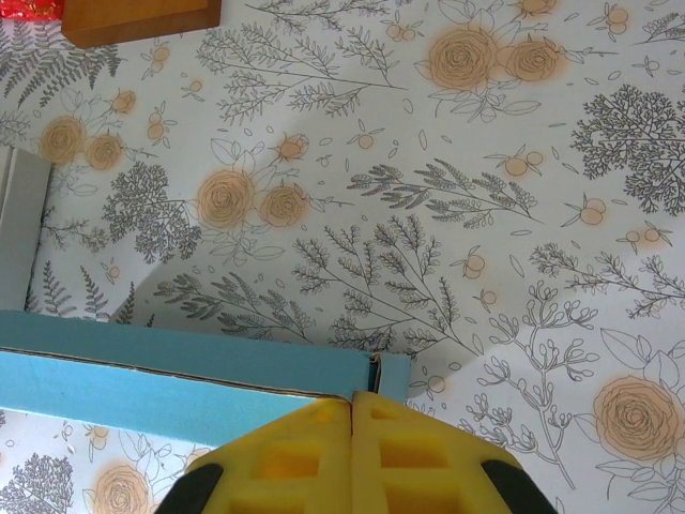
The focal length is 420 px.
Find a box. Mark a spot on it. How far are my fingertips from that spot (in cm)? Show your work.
Where the fingertips would meet: at (350, 416), depth ≈ 9.3 cm
Box: at (198, 388), depth ≈ 10.6 cm
Forward = object depth − fingertip depth = 10.6 − 9.3 = 1.3 cm
Right of the fingertips ≈ -3.9 cm
Down from the fingertips ≈ -0.2 cm
Total distance = √(forward² + right² + down²) = √(1.3² + (-3.9)² + (-0.2)²) = 4.1 cm
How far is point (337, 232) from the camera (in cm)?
25.3
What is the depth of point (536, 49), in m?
0.25
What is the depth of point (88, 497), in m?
0.26
